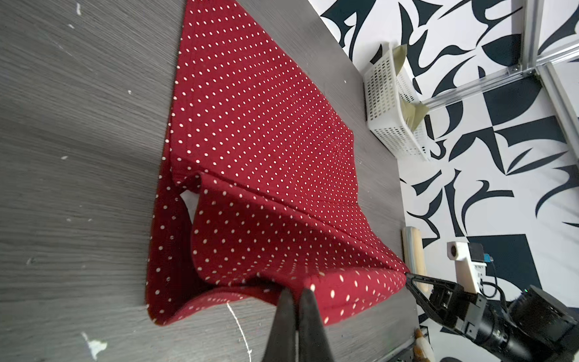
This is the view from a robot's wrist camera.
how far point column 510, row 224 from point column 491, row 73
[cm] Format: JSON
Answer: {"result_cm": 47.0}
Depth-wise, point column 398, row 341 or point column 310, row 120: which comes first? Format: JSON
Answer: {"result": "point column 310, row 120"}
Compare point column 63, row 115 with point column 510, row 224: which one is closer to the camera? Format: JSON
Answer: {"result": "point column 63, row 115"}
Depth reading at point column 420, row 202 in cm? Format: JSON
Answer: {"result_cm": 80.4}
